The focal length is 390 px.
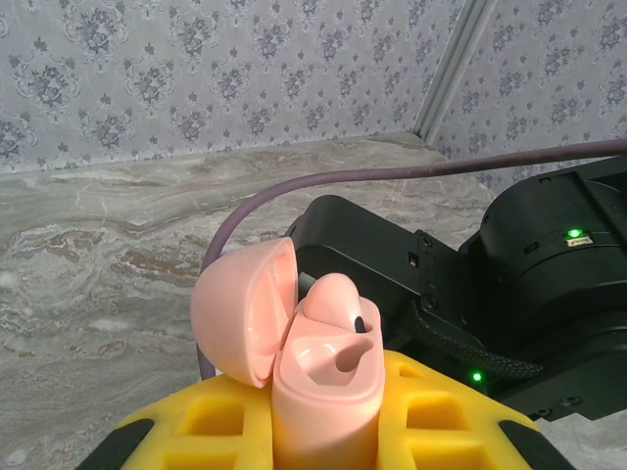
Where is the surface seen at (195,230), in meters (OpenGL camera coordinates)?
(-0.140, 0.006, -0.462)

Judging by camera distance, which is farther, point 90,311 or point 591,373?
point 90,311

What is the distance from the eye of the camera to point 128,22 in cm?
44.9

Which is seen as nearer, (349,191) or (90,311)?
(90,311)

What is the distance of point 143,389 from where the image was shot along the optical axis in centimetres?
31.4

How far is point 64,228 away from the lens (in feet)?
1.38

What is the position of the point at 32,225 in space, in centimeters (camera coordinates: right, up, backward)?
(-30.4, 1.0, -41.4)

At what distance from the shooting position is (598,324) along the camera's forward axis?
0.382ft

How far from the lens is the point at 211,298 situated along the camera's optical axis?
0.205ft

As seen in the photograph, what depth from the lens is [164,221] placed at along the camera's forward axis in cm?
46.3

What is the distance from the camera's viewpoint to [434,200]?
64.1 centimetres

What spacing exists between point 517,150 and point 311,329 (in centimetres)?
79.9

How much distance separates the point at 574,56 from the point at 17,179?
83.9cm

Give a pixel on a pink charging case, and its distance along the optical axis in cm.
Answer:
[322,392], 5.8 cm

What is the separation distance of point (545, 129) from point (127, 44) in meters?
0.69

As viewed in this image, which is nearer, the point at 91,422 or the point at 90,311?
the point at 91,422

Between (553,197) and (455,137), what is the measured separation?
77.5cm

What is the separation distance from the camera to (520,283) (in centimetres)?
12.7
